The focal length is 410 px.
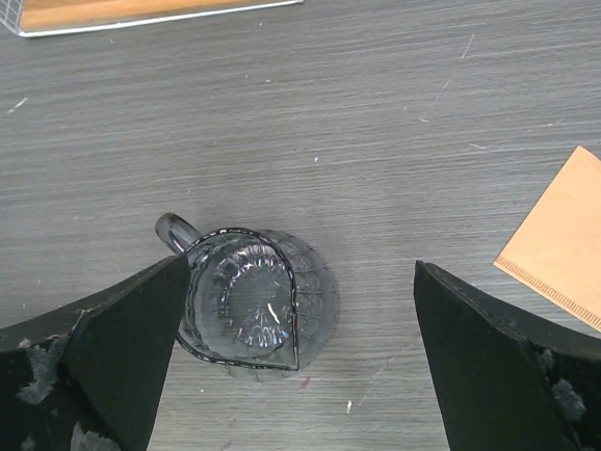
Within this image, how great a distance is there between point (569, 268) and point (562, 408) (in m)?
0.273

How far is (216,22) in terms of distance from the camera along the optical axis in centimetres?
39.5

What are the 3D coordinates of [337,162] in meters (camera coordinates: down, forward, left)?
(-0.052, 0.339, -0.031)

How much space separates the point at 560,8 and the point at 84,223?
1.497 feet

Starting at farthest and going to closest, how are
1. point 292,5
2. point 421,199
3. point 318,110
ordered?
point 292,5, point 318,110, point 421,199

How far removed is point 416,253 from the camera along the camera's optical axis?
31.0 cm

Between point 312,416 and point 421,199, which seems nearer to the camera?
point 312,416

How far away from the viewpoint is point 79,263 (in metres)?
0.350

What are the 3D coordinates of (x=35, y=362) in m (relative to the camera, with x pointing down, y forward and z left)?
(0.023, 0.068, 0.044)

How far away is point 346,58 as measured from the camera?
1.192 feet

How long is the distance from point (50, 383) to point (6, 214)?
0.379 metres

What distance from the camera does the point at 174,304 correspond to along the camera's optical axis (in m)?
0.137

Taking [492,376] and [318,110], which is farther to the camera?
[318,110]

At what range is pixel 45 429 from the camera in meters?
0.071

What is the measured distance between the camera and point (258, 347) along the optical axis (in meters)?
0.303

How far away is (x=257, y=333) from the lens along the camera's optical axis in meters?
0.307

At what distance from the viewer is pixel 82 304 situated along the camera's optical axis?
9.9 centimetres

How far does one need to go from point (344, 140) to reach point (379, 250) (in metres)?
0.098

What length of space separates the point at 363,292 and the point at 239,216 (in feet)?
0.388

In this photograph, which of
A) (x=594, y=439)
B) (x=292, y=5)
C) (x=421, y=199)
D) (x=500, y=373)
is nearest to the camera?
(x=594, y=439)

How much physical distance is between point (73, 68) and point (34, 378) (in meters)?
0.427

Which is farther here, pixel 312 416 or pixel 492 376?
pixel 312 416

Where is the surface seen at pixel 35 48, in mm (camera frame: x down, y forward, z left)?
(-184, 421, 275)
